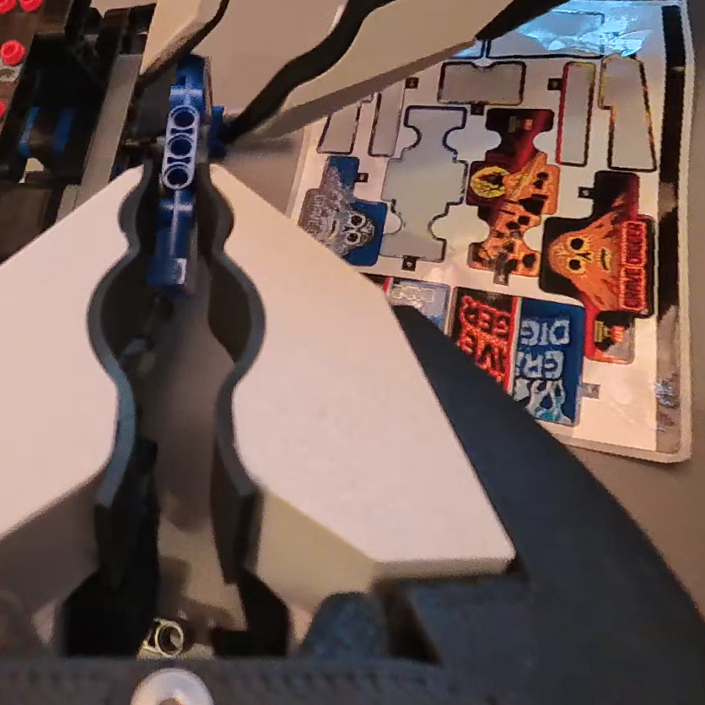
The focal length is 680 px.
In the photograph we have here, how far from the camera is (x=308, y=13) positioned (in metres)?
0.24

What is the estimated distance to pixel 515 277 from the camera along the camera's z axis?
202 mm

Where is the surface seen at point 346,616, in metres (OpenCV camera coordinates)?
(-0.002, 0.022, 0.064)

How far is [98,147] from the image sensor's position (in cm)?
15.7

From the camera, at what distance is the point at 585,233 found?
20.5 centimetres

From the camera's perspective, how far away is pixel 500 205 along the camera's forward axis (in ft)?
0.69

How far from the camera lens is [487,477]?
8.0cm

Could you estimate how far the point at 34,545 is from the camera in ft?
0.21

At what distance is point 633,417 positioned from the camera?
7.40 inches

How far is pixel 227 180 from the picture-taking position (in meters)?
0.12
